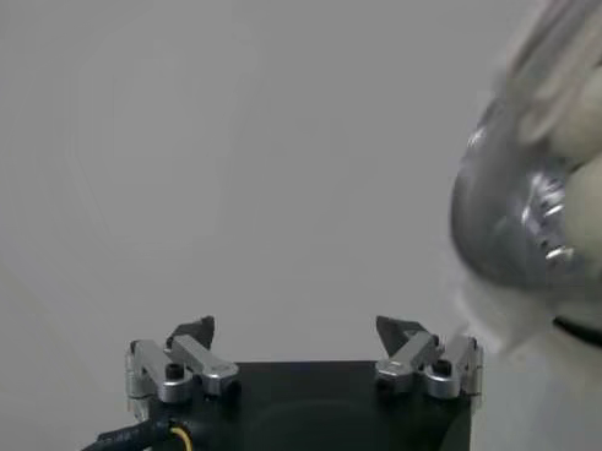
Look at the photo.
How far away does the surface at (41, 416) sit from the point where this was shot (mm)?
679

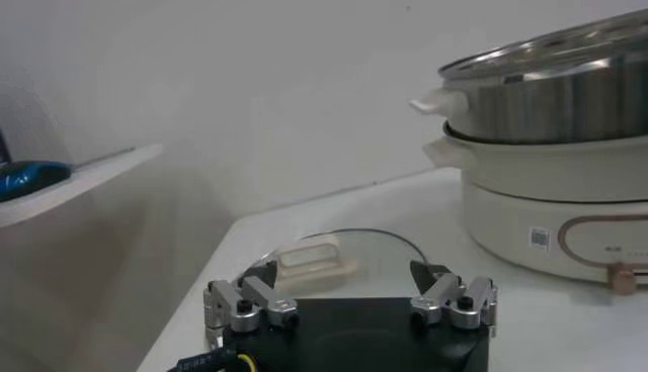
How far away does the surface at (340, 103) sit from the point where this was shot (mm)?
669

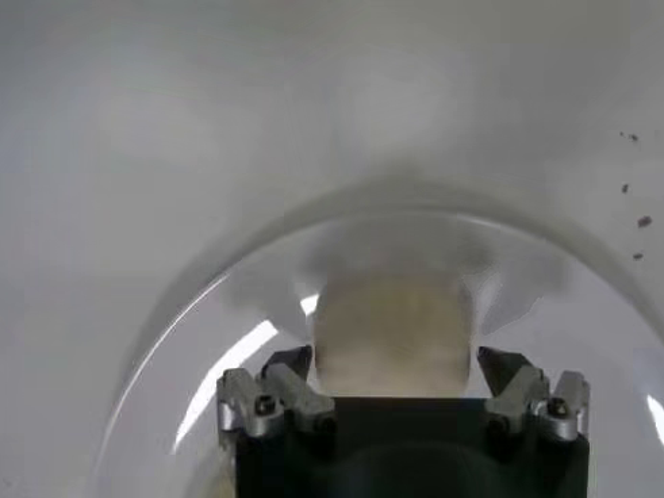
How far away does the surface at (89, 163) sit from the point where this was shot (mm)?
262

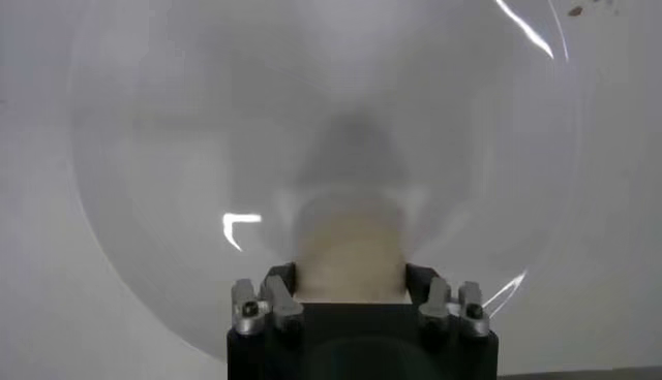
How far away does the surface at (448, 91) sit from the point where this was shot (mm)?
231

